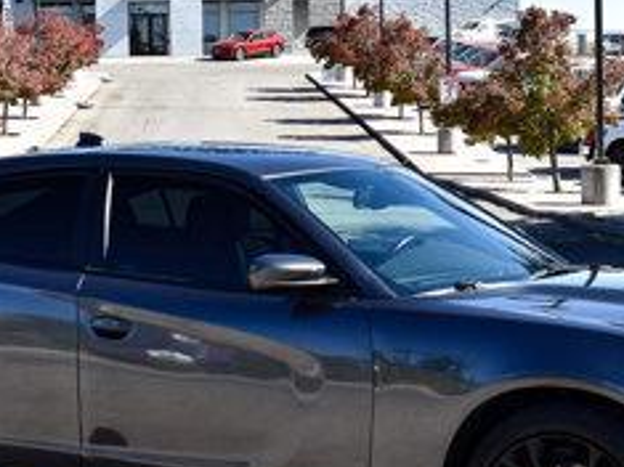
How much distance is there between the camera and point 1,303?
6.39 meters

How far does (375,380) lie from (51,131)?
37958 millimetres

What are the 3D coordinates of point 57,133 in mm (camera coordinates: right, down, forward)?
(-6470, -2526, 42498)

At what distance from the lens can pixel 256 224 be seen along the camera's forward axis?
6070 mm

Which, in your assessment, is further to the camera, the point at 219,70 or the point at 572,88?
the point at 219,70

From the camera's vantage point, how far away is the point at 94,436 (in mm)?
6217

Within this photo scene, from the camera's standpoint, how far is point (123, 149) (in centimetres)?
663

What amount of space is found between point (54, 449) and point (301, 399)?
3.66 feet

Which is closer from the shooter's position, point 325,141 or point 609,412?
point 609,412

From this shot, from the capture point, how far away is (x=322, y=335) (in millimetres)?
5722

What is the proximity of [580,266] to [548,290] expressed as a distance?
2.52ft

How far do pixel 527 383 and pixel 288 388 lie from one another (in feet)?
2.83

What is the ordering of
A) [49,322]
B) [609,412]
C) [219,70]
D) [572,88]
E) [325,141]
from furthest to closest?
1. [219,70]
2. [325,141]
3. [572,88]
4. [49,322]
5. [609,412]

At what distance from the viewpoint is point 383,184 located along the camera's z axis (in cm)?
659

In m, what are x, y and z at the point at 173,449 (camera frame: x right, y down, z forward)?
(-0.49, 0.77, 6.04)

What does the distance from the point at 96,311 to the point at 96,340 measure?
11cm

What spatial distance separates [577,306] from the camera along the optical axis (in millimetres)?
5672

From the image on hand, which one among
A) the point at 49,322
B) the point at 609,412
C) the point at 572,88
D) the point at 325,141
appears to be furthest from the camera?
the point at 325,141

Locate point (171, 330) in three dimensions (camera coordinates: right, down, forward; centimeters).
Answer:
(-50, 34, 601)

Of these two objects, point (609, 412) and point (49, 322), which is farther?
point (49, 322)

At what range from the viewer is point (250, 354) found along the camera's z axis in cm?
584

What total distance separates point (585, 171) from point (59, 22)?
1391 inches

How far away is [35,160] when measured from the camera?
6.67 meters
